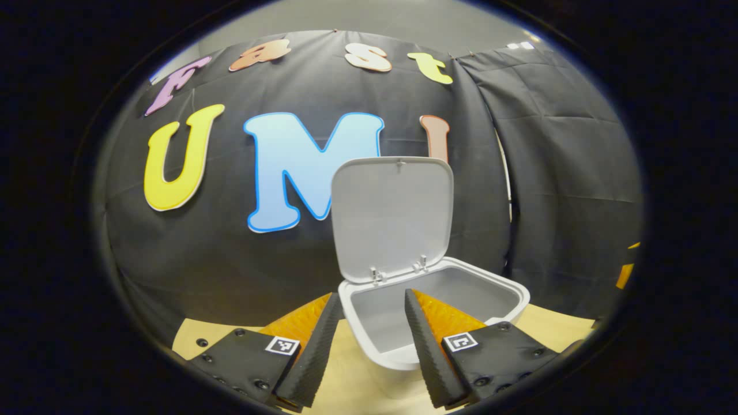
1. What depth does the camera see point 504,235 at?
56.8 centimeters
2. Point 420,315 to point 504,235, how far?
67.0 centimeters
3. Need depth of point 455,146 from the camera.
61.6 centimeters
